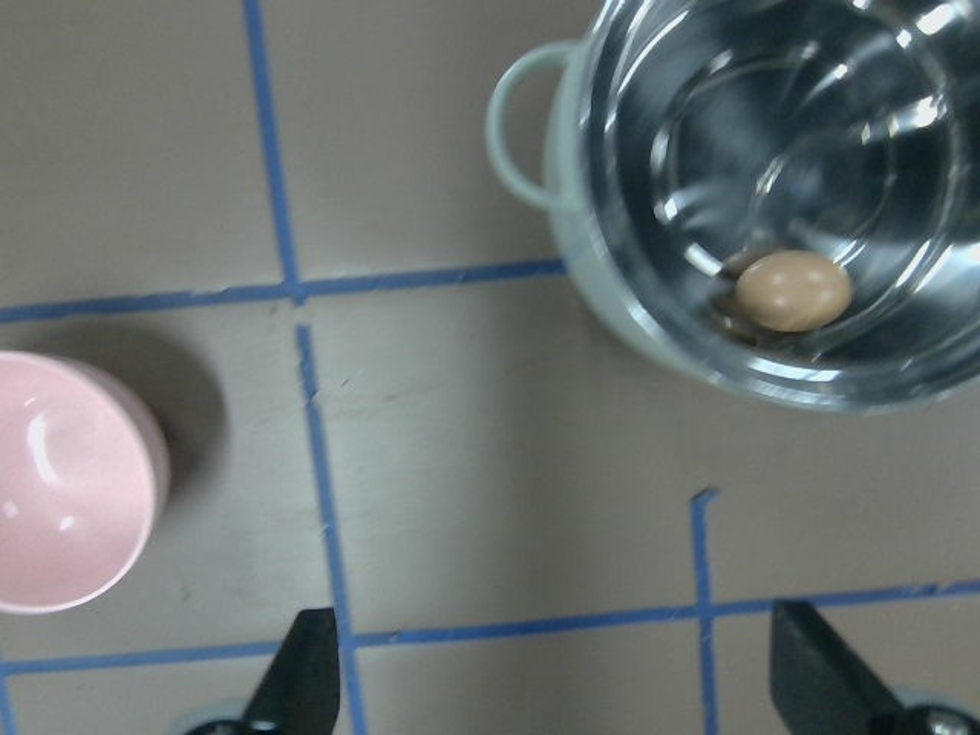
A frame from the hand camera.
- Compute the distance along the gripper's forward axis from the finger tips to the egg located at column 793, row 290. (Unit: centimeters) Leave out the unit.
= 20.0
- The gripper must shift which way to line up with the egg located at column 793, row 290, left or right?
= right
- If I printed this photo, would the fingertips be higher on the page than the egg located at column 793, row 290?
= no
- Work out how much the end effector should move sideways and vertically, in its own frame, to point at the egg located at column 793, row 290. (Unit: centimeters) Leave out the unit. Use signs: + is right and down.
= [13.6, -7.6]
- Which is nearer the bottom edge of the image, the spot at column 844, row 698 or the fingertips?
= the spot at column 844, row 698
